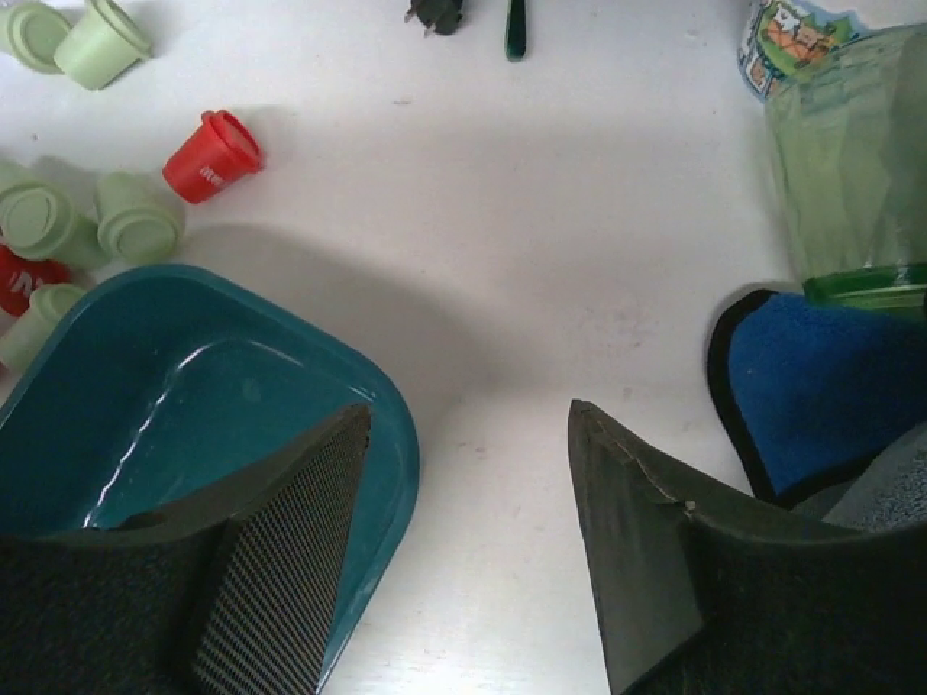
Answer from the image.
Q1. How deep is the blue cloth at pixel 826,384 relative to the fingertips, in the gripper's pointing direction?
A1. 66mm

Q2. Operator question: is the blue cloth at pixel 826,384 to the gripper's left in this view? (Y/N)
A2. N

